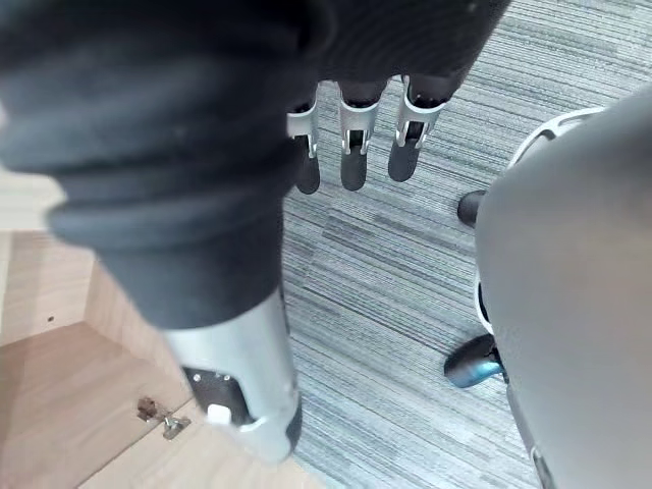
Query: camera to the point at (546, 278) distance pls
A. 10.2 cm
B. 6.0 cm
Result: A
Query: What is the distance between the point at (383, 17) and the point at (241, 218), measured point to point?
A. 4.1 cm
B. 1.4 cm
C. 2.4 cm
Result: A
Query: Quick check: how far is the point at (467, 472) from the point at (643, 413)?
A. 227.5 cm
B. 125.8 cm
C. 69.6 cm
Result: C
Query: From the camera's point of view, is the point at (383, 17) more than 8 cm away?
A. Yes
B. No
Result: B
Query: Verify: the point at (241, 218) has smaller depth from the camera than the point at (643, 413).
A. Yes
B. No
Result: A
